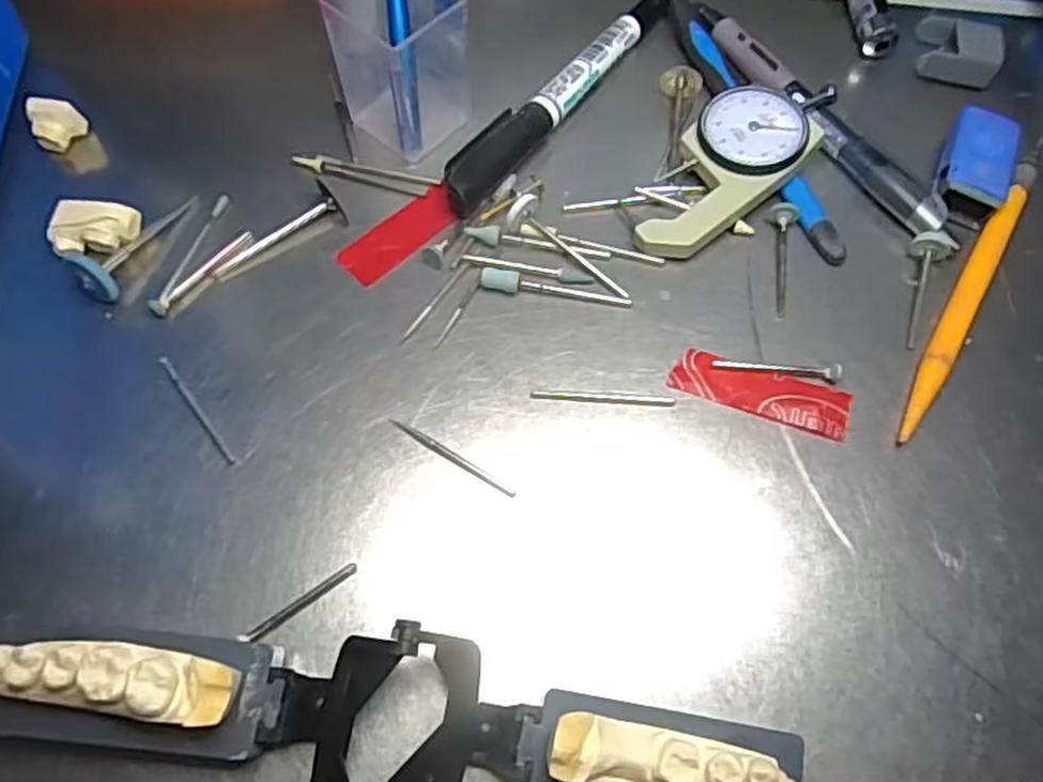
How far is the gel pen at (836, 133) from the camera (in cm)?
27.6
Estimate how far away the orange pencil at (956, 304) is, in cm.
24.9
